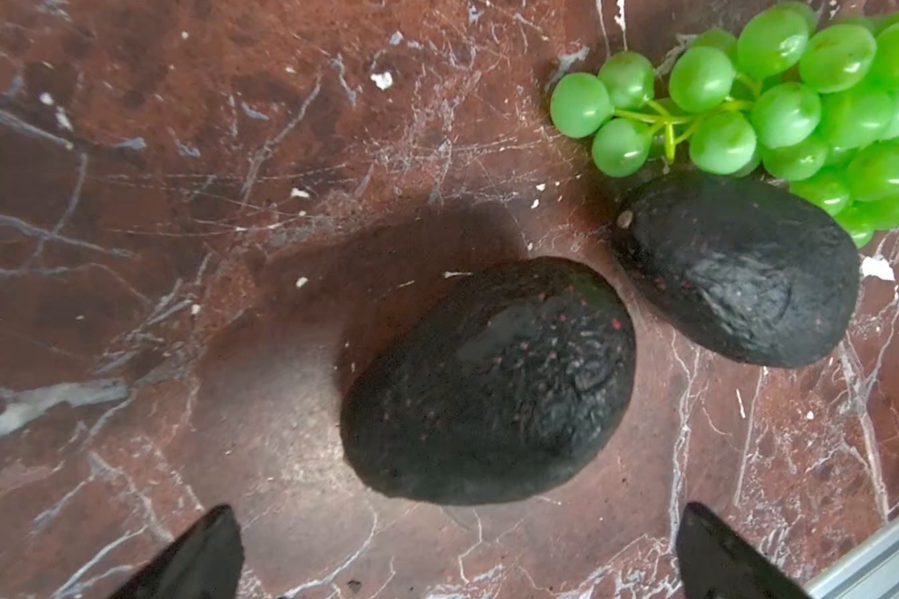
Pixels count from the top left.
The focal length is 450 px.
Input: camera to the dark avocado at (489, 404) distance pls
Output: Maybe 11.1 centimetres.
